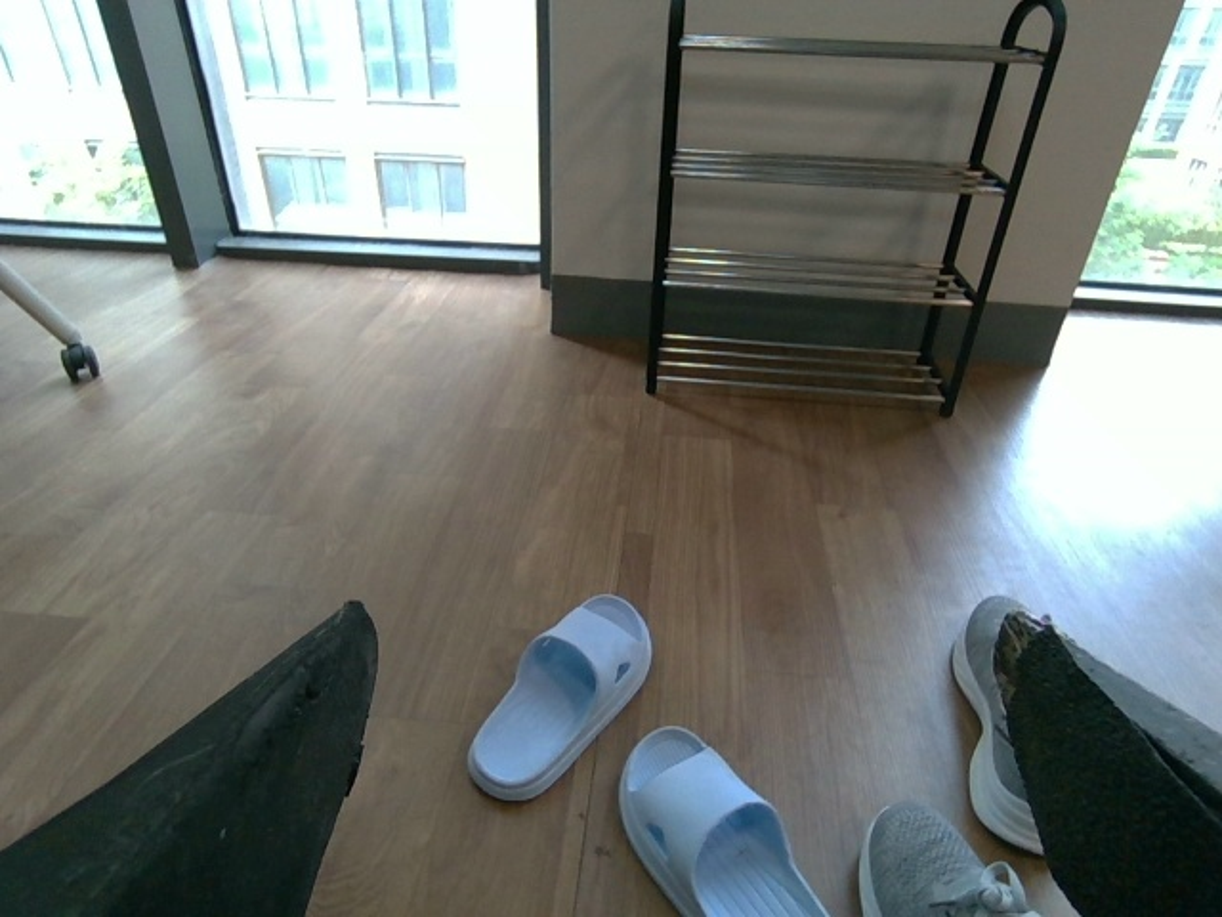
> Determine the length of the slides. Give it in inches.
In the real world, the longest dimension of the slides is about 8.6 in.
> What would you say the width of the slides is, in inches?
For the slides, the width is 3.8 in.
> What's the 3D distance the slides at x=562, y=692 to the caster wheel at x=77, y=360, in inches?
The 3D distance between the slides and the caster wheel comes to 44.3 in.
